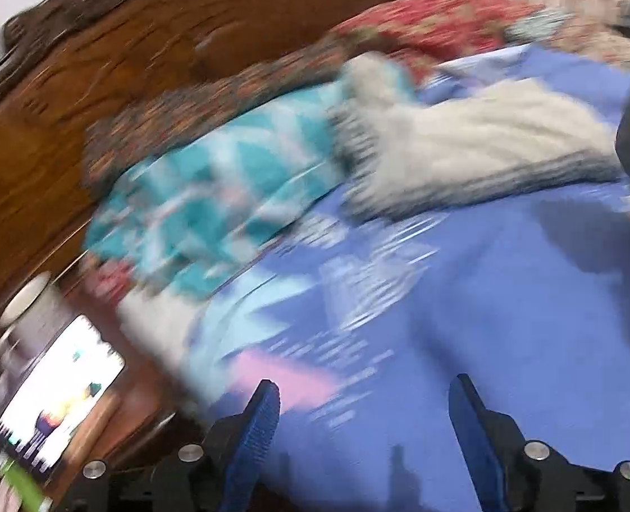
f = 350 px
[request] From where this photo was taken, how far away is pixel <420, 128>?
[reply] The camera sees pixel <420, 128> at a depth of 0.457 m.
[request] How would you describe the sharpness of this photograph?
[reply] Noticeably blurred, apparently by motion
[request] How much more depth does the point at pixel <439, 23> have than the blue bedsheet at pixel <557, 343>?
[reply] The camera's distance to the point at pixel <439, 23> is greater than its distance to the blue bedsheet at pixel <557, 343> by 0.396 m.
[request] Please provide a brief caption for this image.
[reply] Gripper above an untidy bed
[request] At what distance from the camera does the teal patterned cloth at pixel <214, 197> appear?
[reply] From where the picture was taken, the teal patterned cloth at pixel <214, 197> is about 0.351 m away.
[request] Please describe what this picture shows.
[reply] A gripper's two dark jaws are positioned over a bed with a blue printed sheet, on which lie a teal patterned cloth, a cream fleecy item and other fabrics, beside a carved wooden headboard and a lit phone screen.
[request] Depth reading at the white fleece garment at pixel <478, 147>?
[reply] In this image, the depth of the white fleece garment at pixel <478, 147> is roughly 0.399 m.
